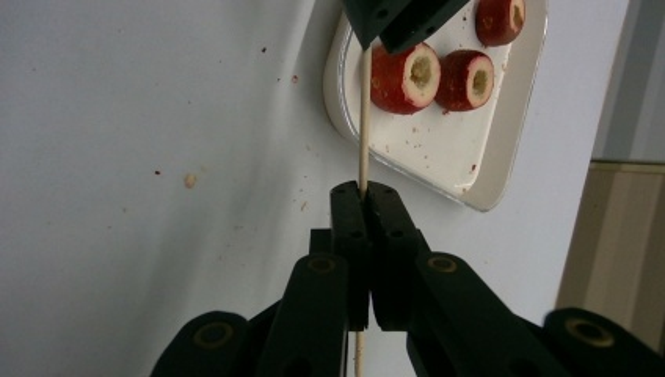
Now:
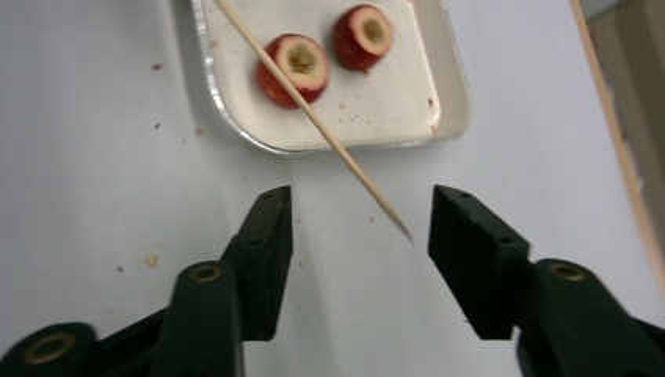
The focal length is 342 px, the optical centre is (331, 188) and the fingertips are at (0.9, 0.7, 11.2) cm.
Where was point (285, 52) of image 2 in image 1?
[415, 57]
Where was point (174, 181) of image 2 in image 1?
[250, 113]
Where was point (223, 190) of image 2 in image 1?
[286, 148]
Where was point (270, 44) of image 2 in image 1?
[414, 43]
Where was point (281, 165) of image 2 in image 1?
[342, 153]
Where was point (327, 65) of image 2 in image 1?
[435, 89]
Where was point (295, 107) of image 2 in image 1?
[386, 109]
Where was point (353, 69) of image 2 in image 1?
[441, 104]
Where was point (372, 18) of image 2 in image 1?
[485, 71]
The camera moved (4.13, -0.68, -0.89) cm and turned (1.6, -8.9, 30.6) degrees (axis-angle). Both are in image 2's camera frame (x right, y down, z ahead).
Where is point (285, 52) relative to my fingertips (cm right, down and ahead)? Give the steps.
In image 1: (415, 57)
Lens distortion: small
With the camera's turn undone = (415, 57) rotated by (-1.6, 8.9, -30.6) degrees = (390, 24)
Disparity in x = 390 - 285 = 105 px
Pixels from centre = 390 - 331 = 59 px
Depth = (focal length * move right - pixels from centre * move ahead) / disparity = (342 * 4.13 - 59 * (-0.89)) / 105 = (1412.46 - (-52.51)) / 105 = 1464.97 / 105 = 14.0 cm
Right of the camera = (x - centre x) * depth / focal length = (285 - 331) * 14.0 / 342 = -1.9 cm
Down from the camera = (y - centre y) * depth / focal length = (52 - 188) * 14.0 / 342 = -5.6 cm
From the fingertips = (right, down, depth) - fingertips = (-1.9, -5.6, 14.0) - (0.9, 0.7, 11.2) = (-2.8, -6.3, 2.8) cm
Between the fingers? no
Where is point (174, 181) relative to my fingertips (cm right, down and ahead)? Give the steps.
In image 1: (250, 113)
Lens distortion: small
With the camera's turn undone = (250, 113) rotated by (-1.6, 8.9, -30.6) degrees = (279, 161)
Disparity in x = 279 - 174 = 105 px
Pixels from centre = 279 - 331 = -52 px
Depth = (focal length * move right - pixels from centre * move ahead) / disparity = (342 * 4.13 - (-52) * (-0.89)) / 105 = (1412.46 - 46.28) / 105 = 1366.18 / 105 = 13.0 cm
Right of the camera = (x - centre x) * depth / focal length = (174 - 331) * 13.0 / 342 = -6.0 cm
Down from the camera = (y - centre y) * depth / focal length = (181 - 188) * 13.0 / 342 = -0.3 cm
From the fingertips = (right, down, depth) - fingertips = (-6.0, -0.3, 13.0) - (0.9, 0.7, 11.2) = (-6.9, -1.0, 1.8) cm
Between the fingers? no
